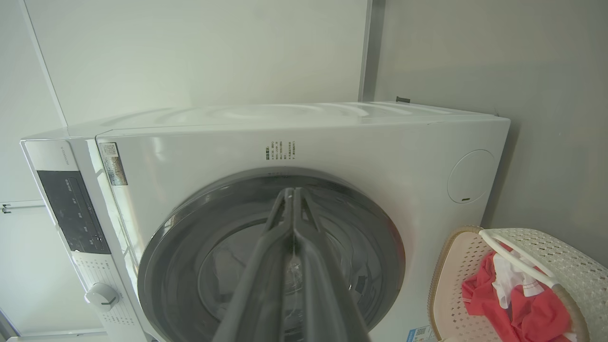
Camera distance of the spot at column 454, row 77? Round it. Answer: About 22 inches.
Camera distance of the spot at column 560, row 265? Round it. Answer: About 11 inches.
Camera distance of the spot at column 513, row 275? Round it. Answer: About 14 inches.
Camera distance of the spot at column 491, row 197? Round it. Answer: About 19 inches.
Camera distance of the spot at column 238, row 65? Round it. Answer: About 33 inches.
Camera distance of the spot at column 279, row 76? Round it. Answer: About 35 inches.
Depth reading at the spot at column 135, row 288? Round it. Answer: Around 17 inches.
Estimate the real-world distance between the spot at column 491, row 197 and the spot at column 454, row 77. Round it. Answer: It's about 12 inches.
